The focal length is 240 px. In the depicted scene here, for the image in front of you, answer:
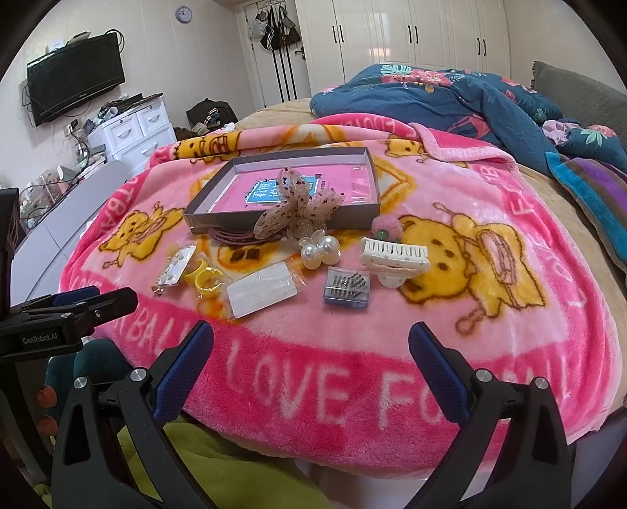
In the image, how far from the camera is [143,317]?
24.8 cm

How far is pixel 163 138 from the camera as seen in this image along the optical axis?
1.28m

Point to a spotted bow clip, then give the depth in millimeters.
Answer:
(298,208), 287 millimeters

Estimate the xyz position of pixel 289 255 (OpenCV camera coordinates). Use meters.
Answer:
(-0.027, -0.003, 0.295)

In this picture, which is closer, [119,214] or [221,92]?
[119,214]

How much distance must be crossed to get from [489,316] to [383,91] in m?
0.65

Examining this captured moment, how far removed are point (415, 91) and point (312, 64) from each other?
2.28 m

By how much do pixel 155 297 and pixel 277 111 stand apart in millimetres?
1303

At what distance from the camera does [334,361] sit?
19.2 cm

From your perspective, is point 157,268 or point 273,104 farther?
point 273,104

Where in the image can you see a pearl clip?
[319,251]

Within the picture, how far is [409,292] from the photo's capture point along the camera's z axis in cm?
23.2

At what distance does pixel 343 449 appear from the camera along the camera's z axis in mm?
148

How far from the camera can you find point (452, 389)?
2.48 inches

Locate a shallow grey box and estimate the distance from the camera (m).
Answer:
[374, 172], 0.365 m

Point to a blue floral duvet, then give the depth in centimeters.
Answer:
(431,94), 49.0 centimeters

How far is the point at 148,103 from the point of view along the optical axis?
3.514 feet

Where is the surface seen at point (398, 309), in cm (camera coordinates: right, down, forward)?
(8.5, 5.0, 22.0)

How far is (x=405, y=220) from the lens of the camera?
0.32 metres

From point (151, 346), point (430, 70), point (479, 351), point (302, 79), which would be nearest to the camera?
point (479, 351)

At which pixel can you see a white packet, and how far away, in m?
[261,290], 0.242 m

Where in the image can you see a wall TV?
(75, 74)

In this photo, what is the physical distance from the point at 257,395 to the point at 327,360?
7.1cm
